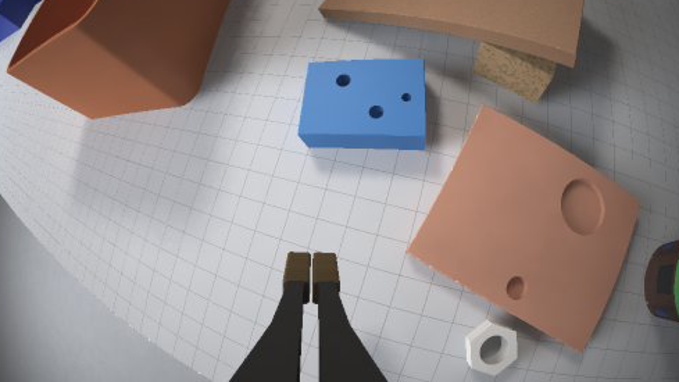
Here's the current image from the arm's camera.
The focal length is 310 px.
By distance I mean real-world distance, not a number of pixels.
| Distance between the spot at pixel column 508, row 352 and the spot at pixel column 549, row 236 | 6.4 cm |
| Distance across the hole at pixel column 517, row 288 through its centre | 1.2 cm |
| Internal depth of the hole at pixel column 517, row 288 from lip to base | 0.5 cm |
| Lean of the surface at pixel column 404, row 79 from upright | 90 degrees |
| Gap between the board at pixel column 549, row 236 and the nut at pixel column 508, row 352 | 0.7 cm |
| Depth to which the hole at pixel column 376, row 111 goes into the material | 0.7 cm |
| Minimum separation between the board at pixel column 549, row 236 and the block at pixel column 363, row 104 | 1.9 cm |
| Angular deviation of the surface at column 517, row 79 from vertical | 0 degrees |
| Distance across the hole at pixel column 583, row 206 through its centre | 3.2 cm |
